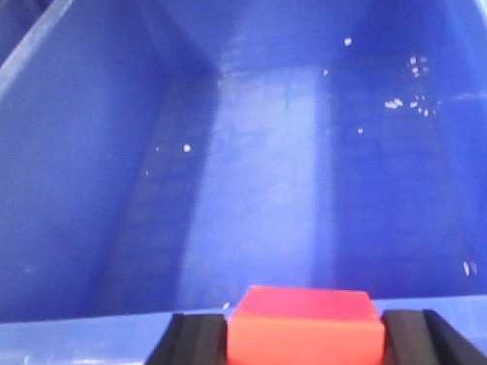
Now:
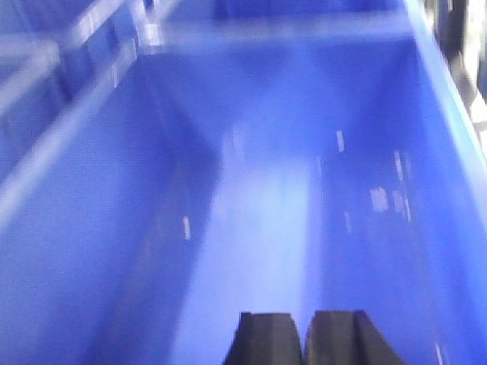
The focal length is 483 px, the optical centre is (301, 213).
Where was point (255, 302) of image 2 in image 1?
[264, 223]
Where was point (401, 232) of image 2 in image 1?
[418, 140]
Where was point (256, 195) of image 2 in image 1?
[259, 111]
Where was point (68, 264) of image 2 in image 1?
[60, 192]
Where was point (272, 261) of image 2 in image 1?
[280, 179]
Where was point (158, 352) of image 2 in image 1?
[167, 278]
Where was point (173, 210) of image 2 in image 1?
[171, 132]
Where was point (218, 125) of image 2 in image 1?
[211, 34]
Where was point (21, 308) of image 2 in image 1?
[13, 239]
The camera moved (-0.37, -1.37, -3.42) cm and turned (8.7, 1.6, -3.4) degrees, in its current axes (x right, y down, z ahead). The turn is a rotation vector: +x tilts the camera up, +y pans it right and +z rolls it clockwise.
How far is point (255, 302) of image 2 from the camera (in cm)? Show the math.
Match in image 1: (264, 223)
Lens distortion: small
Corrected for the turn = (264, 223) rotated by (-8.7, -1.6, 3.4) degrees = (247, 295)
Parallax in x = 247 - 255 = -8 px, too small to triangulate
Depth by eye: about 47.3 cm
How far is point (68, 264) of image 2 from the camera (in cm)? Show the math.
Match in image 1: (60, 192)
Lens distortion: small
Corrected for the turn = (60, 192) rotated by (-8.7, -1.6, 3.4) degrees = (42, 251)
Parallax in x = 42 - 68 = -26 px
Pixels from centre = 42 - 301 = -259 px
Depth = (focal length * move right - pixels from centre * move ahead) / parallax = (483 * (-0.37) - (-259) * (-3.42)) / (-26) = (-178.71 - 885.78) / (-26) = -1064.49 / (-26) = 40.9 cm
